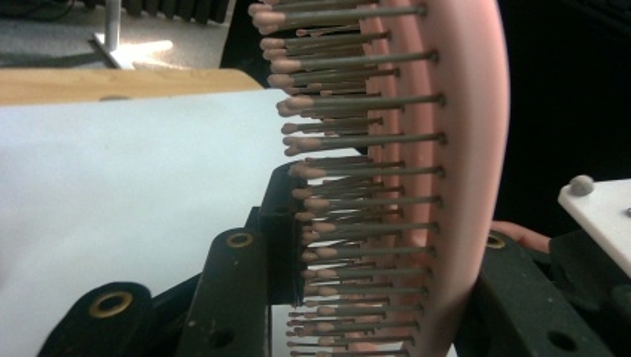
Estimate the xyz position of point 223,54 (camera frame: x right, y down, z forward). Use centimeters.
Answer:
(-39.1, -53.4, 137.7)

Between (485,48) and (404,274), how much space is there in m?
0.044

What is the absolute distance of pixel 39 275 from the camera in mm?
197

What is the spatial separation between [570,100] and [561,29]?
0.171 metres

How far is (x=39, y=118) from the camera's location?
288mm

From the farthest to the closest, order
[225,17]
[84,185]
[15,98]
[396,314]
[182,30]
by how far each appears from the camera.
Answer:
[225,17], [182,30], [15,98], [84,185], [396,314]

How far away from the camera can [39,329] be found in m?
0.178

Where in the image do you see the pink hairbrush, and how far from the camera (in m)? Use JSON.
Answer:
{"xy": [447, 149], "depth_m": 0.056}

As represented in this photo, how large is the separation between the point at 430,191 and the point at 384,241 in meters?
0.016

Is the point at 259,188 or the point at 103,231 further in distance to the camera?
the point at 259,188

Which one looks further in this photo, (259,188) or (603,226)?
(259,188)

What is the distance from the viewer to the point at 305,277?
8.0 cm

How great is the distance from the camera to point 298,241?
3.10 inches

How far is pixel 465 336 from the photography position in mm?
68

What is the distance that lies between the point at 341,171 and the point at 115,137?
1.027ft

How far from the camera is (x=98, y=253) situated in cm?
22.2

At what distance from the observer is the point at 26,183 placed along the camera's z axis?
237 mm

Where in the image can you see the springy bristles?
[357, 140]

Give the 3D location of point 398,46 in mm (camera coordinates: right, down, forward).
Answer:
(16, -25, 61)
